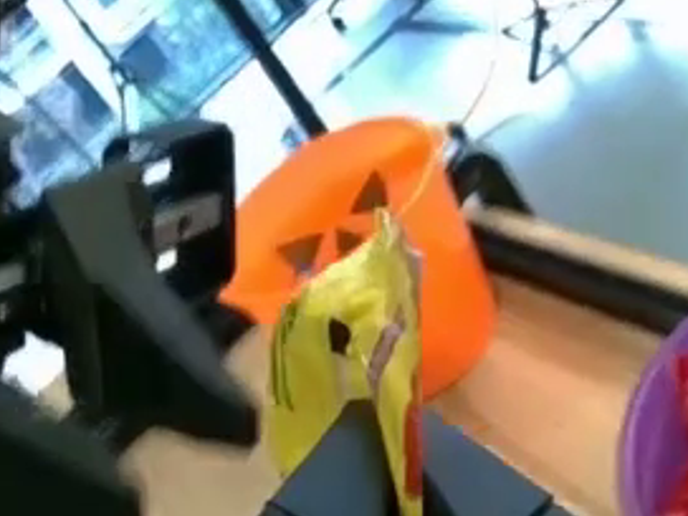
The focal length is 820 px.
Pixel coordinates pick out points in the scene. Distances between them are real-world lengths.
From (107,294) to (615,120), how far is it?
207.6 cm

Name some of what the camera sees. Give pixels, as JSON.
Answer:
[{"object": "yellow packet", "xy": [347, 355]}]

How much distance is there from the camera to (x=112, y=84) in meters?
3.394

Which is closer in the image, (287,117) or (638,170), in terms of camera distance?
(638,170)

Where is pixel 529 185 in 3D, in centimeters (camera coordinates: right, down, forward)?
(46.4, -17.8, 208.4)

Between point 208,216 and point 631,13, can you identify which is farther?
point 631,13

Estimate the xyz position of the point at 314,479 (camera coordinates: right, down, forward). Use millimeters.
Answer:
(-3, 21, 78)

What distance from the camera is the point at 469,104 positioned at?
99.58 inches

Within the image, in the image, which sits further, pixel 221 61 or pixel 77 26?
pixel 221 61

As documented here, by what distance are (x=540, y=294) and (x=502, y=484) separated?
0.417m

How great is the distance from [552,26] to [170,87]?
5.357ft

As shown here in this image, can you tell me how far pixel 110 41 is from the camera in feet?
10.945

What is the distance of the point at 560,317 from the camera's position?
18.13 inches

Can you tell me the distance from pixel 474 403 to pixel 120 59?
3217mm

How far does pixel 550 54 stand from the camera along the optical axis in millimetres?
2511

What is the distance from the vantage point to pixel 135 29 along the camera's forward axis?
3.354 meters

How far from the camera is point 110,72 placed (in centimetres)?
337.2

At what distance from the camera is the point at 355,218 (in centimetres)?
53.5
